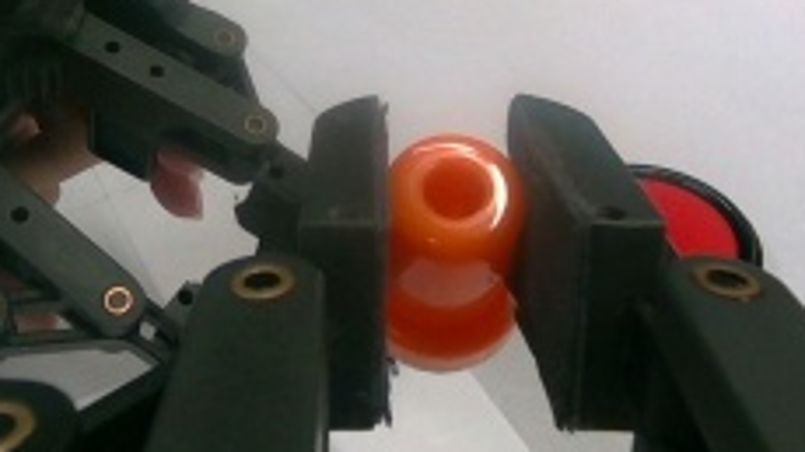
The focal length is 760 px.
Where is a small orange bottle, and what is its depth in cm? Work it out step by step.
Position in the image: (453, 240)
Endpoints: (451, 370), (458, 135)
Span in the image = √((458 - 451)² + (370 - 135)²) = 235 px
True span ≈ 3.0 cm
Depth = focal length × true span / span in the image = 760 × 3.0 / 235 = 9.7 cm
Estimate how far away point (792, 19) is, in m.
0.356
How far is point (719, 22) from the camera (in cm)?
35.9
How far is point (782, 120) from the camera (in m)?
0.295
